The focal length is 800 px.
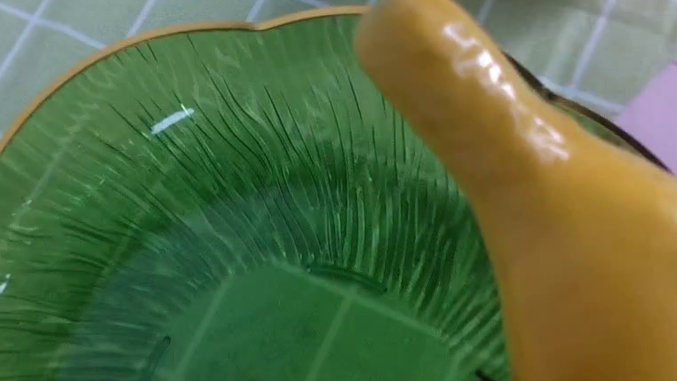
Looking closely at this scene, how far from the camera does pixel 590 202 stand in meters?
0.083

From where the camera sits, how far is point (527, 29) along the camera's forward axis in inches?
11.37

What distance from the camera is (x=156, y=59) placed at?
24.1cm

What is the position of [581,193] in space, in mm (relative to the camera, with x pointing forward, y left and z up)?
(84, -25, 0)

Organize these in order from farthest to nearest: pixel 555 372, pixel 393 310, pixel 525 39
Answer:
pixel 525 39 → pixel 393 310 → pixel 555 372

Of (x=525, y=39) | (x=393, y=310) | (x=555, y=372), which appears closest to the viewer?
(x=555, y=372)

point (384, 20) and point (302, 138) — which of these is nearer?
point (384, 20)

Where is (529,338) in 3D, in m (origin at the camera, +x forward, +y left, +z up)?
(0.089, -0.021, -0.016)

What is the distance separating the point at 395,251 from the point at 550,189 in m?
0.158

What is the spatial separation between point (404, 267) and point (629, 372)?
0.159 m

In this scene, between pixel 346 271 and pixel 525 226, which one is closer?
pixel 525 226

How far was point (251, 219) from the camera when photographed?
9.86 inches

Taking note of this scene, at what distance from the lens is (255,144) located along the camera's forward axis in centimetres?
24.6

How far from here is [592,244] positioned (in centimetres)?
8.3

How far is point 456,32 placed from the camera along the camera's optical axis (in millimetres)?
87

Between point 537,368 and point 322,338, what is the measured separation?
155mm

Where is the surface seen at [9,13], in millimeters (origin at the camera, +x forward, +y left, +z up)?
(332, 136, 73)

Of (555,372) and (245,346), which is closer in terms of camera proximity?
(555,372)

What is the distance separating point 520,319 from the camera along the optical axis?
0.089 meters

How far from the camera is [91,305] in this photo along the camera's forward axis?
0.812ft

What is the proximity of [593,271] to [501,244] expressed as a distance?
1.1 cm

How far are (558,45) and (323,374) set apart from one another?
141mm
